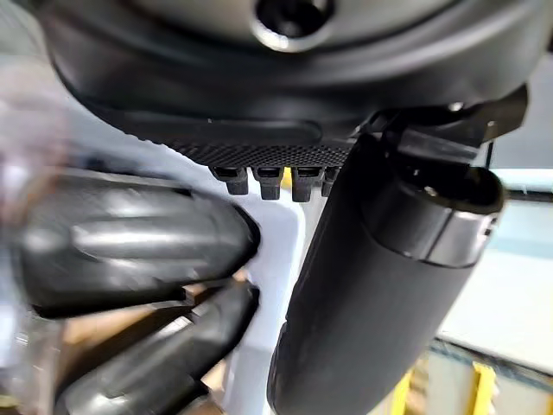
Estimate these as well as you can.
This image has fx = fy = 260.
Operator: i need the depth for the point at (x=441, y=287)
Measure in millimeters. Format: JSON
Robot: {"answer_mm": 63}
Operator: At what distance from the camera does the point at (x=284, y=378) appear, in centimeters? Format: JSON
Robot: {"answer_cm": 9.7}
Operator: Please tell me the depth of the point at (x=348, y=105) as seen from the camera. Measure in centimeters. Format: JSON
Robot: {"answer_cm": 5.2}
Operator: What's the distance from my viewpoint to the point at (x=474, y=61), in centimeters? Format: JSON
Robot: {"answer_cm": 4.2}
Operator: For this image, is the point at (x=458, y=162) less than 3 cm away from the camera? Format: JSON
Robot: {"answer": false}
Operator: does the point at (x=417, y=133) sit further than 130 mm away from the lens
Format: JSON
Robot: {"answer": false}
